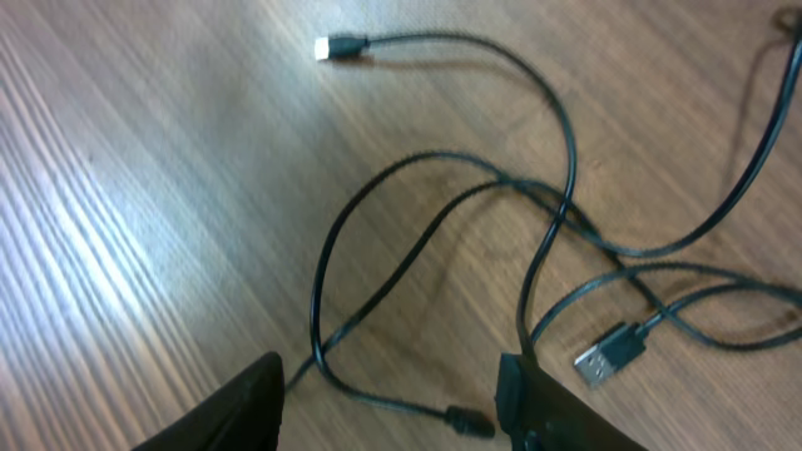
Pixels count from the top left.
TCP to the plug seen at (619, 346) along tool axis: 6.8 centimetres.
the plug seen at (619, 346) lateral displacement: 9.7 centimetres right.
